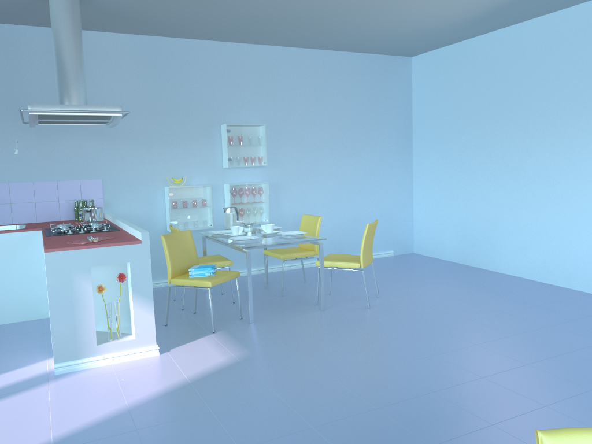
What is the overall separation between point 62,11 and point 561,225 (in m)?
4.47

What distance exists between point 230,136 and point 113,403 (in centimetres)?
323

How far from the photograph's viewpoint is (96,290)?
3441 millimetres

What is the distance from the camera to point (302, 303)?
14.5ft

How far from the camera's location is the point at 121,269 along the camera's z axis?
3.50 meters

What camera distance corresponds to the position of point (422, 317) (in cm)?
391

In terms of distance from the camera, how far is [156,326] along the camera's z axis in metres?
3.91

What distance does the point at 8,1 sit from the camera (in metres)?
3.89

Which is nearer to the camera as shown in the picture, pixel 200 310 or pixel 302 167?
pixel 200 310

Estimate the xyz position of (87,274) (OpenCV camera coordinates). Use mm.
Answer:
(-1257, 318, 3083)

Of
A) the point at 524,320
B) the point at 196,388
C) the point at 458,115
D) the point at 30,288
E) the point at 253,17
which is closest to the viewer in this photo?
the point at 196,388

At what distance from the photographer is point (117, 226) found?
4080 mm

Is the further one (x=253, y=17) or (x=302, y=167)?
(x=302, y=167)

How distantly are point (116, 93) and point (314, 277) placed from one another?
2.70 meters

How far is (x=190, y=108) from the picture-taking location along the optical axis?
17.2 feet

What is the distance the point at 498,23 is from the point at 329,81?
1.88 m

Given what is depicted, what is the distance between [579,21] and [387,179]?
2.67 meters

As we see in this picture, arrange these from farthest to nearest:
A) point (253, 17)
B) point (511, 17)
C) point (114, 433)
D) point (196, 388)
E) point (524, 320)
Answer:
point (511, 17) → point (253, 17) → point (524, 320) → point (196, 388) → point (114, 433)

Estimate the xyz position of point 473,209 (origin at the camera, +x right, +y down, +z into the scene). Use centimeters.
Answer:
(196, -14, 567)

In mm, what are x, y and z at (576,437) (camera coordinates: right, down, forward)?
(492, 378, 899)

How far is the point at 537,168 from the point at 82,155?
4300 millimetres

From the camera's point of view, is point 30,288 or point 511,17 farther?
point 511,17

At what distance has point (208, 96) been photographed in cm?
533
